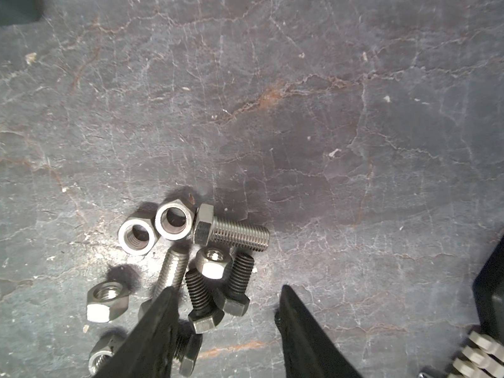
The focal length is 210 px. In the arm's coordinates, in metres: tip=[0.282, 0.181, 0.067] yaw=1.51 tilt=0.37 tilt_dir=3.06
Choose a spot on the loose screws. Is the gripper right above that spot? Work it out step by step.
Loose screws: pixel (232, 234)
Going straight down, the gripper lands at: (225, 261)
Offset right in the picture ≈ 0.004 m
Offset up in the picture ≈ 0.015 m
Picture right, in the arm's axes = (cos(yaw), sin(yaw)) = (cos(1.51), sin(1.51)) = (0.061, 0.998)
Picture up, in the arm's axes = (-sin(yaw), cos(yaw)) = (-0.998, 0.061)
Move = offset right × picture right + offset up × picture up = 0.004 × (0.061, 0.998) + 0.015 × (-0.998, 0.061) = (-0.015, 0.005) m
Goal = tip + move = (0.282, 0.181) + (-0.015, 0.005) = (0.267, 0.186) m
Distance to move = √((-0.015)² + 0.005²) = 0.016 m
Lined up (within 0.02 m)? 0.016 < 0.02, so yes
